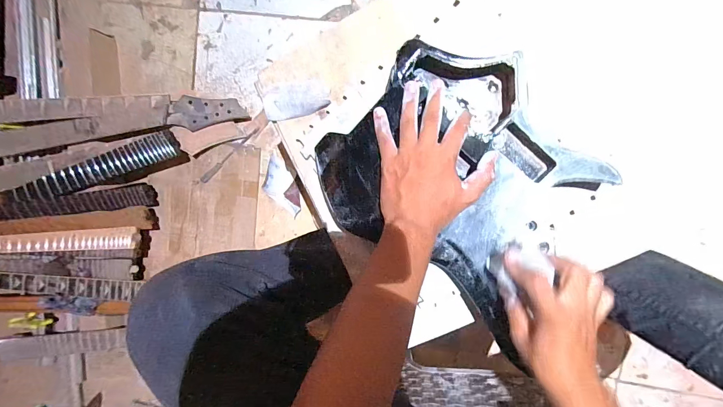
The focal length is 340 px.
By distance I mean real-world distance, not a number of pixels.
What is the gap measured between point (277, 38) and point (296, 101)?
495 millimetres

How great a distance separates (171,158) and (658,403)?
54.11 inches

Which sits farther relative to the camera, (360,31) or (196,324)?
(360,31)

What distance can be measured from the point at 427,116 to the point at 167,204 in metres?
0.825

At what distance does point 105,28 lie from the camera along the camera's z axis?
89.4 centimetres

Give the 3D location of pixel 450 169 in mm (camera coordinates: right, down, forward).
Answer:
(98, -37, 370)

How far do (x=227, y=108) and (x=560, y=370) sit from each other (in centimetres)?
83.6

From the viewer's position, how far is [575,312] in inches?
13.20

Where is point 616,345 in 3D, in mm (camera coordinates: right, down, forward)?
(639, 355, 847)

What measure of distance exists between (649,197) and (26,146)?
62.68 inches

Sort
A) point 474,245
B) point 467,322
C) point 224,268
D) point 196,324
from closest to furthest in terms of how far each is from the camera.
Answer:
point 196,324 → point 224,268 → point 474,245 → point 467,322

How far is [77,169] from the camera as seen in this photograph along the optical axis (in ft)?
2.775

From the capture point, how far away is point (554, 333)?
332mm

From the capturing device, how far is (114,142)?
0.826 m

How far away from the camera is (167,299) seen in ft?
1.011

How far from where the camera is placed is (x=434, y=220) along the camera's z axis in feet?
1.219

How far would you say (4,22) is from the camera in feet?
2.981

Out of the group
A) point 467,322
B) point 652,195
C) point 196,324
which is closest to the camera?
point 196,324

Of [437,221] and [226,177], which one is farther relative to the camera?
[226,177]

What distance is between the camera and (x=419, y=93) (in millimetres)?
392

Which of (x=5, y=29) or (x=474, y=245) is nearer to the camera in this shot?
(x=474, y=245)

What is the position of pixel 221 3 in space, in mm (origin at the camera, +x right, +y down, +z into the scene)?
(-356, -512, 863)

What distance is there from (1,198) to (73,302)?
1.114 ft
